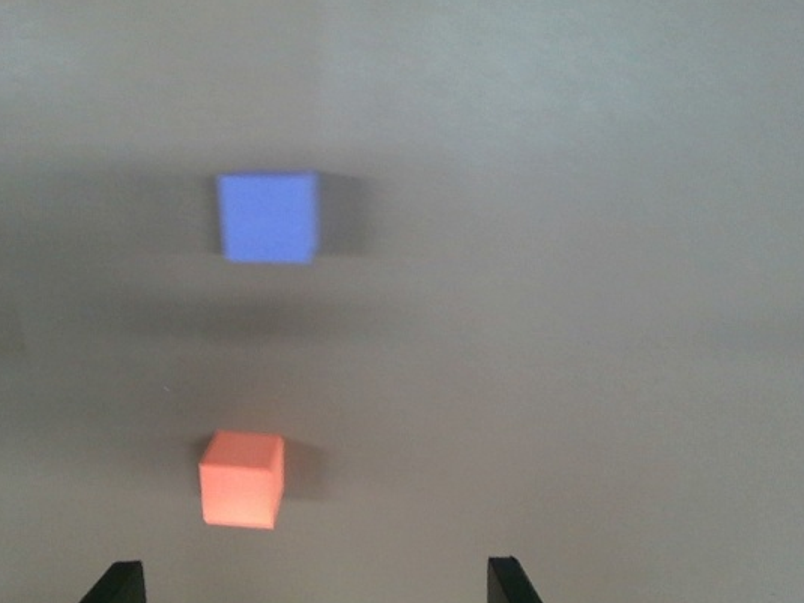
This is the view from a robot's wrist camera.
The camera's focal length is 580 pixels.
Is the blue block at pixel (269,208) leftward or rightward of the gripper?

Left.

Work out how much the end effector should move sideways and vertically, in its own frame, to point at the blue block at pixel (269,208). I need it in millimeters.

Left 47 mm, up 135 mm.

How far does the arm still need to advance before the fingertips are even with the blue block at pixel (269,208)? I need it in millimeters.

Approximately 265 mm.

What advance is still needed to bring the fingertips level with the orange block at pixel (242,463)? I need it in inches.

Approximately 13.4 in.

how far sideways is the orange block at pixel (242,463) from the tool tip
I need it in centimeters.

Left 8.4 cm.

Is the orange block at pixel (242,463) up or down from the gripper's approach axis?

Down.

